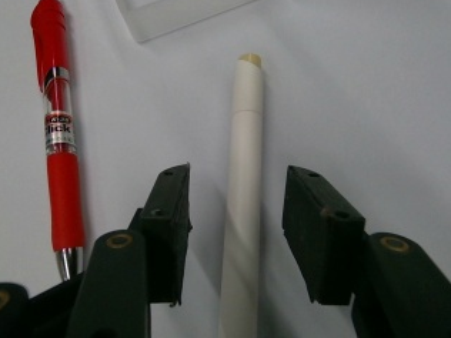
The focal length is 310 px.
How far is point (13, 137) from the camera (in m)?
0.142
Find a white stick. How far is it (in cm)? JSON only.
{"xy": [241, 238], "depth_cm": 11.4}
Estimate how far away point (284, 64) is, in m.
0.143
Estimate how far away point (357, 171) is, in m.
0.125
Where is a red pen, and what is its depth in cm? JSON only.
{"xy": [47, 20], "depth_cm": 15.0}
